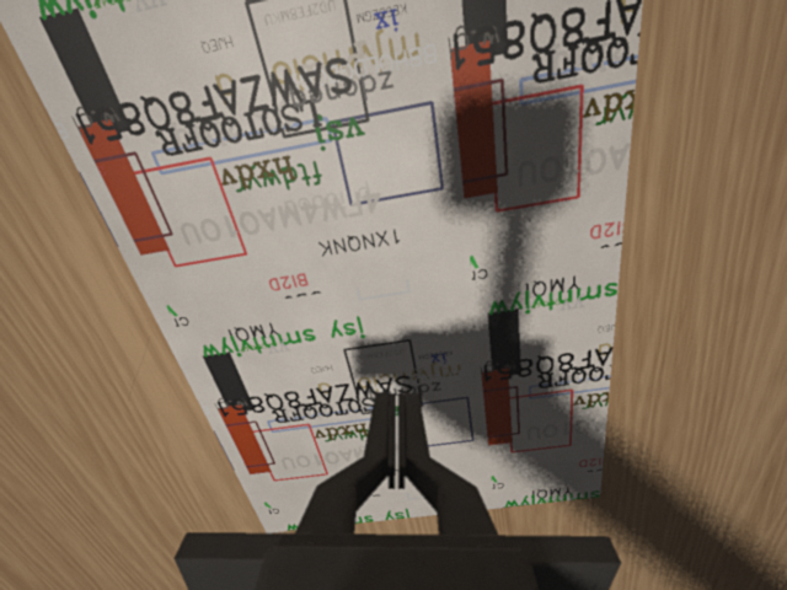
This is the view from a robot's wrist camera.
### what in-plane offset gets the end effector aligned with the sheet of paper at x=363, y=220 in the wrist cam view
Left: 0.6 inches / up: 1.8 inches

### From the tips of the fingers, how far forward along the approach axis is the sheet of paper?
2.3 inches

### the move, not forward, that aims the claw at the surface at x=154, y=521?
Left: 6.1 inches / down: 6.0 inches

